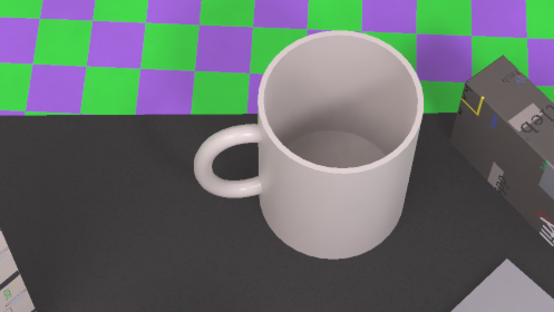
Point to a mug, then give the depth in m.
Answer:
(328,125), 0.794 m

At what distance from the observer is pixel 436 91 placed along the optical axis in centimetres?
81.8

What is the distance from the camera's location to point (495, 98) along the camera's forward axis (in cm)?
73.3

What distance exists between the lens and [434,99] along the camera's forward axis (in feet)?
2.675

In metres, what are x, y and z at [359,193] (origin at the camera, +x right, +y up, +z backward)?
(0.043, -0.019, -0.692)

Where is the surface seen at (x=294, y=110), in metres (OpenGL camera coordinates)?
(0.010, 0.026, -0.765)

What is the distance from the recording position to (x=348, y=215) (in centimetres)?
71.4

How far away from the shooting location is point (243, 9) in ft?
2.774

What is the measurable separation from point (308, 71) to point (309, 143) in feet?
0.239

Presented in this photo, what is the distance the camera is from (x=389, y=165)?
67.8 centimetres

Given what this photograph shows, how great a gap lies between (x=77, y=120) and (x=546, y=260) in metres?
0.290

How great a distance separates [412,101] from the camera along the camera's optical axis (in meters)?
0.706

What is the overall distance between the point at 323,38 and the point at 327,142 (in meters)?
0.103

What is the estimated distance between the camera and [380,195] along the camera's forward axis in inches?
27.77
